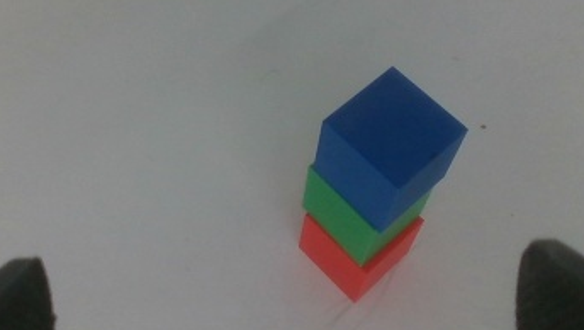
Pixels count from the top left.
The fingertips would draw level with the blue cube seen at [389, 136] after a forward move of 9 inches.
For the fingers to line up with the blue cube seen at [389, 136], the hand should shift 2 inches to the right.
